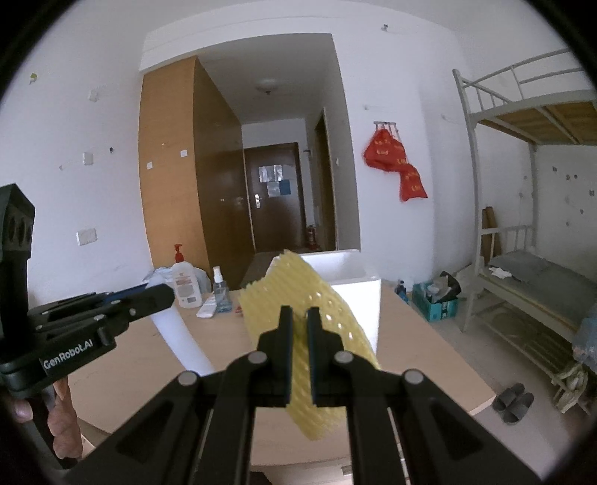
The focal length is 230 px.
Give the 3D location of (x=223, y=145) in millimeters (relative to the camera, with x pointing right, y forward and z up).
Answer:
(-920, 2473, 1320)

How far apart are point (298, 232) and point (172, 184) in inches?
111.19

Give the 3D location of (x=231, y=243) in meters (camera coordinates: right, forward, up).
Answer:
(-0.792, 2.612, 0.118)

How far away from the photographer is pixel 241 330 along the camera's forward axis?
49.4 centimetres

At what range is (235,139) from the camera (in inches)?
124.17

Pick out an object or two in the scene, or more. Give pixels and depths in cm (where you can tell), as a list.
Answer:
- box (358, 283): 29.6 cm
- yellow foam net (306, 299)

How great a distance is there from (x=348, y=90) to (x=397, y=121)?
469 mm

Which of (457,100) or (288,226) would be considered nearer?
(457,100)

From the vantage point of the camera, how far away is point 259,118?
3.490 metres

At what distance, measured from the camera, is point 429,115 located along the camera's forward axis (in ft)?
4.908

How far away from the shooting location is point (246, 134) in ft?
12.294

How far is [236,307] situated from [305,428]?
1.785 ft

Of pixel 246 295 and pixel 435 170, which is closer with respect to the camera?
pixel 246 295

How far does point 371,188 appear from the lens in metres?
1.643

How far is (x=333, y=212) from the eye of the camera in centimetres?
274.3

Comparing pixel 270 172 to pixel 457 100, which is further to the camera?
pixel 270 172

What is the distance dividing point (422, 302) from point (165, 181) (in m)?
2.356

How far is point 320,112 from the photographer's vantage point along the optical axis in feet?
7.852
